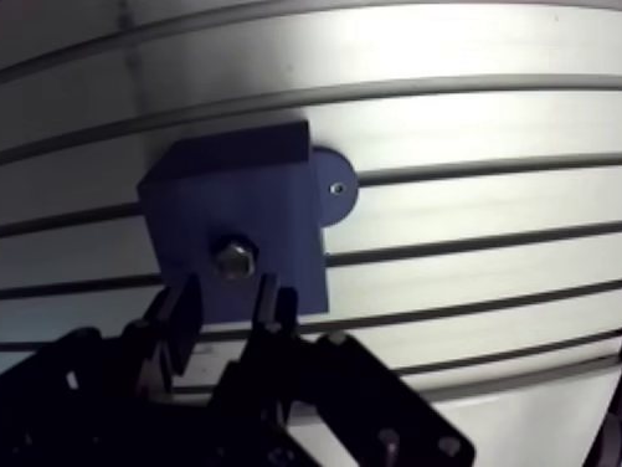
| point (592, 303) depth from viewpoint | 0.308 m |
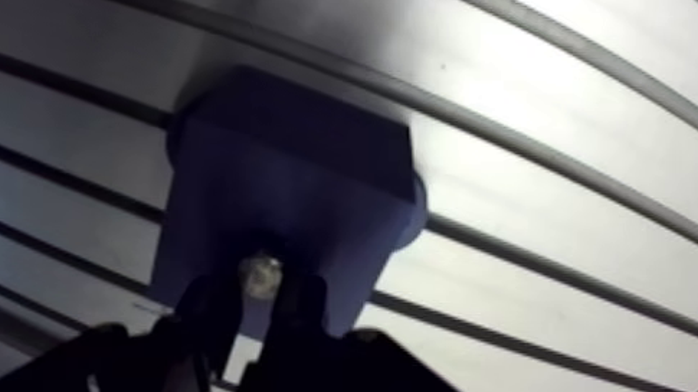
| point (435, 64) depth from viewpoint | 0.215 m |
